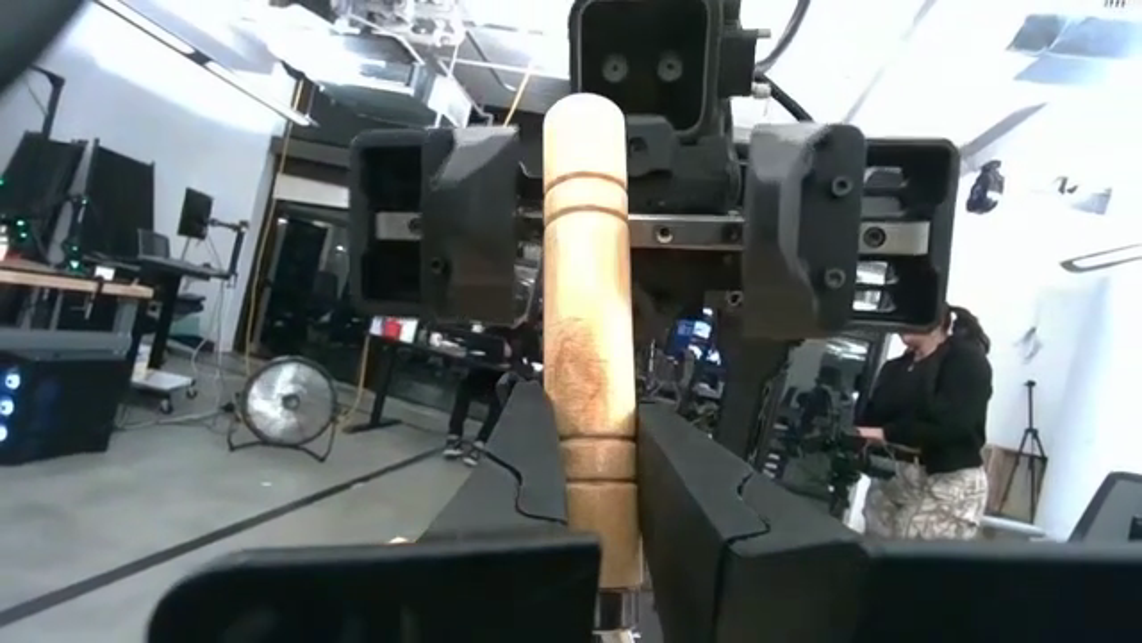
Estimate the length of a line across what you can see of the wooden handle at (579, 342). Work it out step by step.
Real size ≈ 1.5 cm
Edges: (545, 344), (632, 340)
Size in the image = √((632 - 545)² + (344 - 340)²) = 87 px
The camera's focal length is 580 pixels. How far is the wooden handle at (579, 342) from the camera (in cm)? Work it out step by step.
Depth = focal length × real size / size in the image = 580 × 1.5 / 87 = 10.0 cm
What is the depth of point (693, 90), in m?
0.184
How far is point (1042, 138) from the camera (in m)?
3.447
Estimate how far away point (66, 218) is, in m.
3.129
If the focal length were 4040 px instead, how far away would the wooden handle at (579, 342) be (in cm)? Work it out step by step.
Depth = focal length × real size / size in the image = 4040 × 1.5 / 87 = 69.7 cm
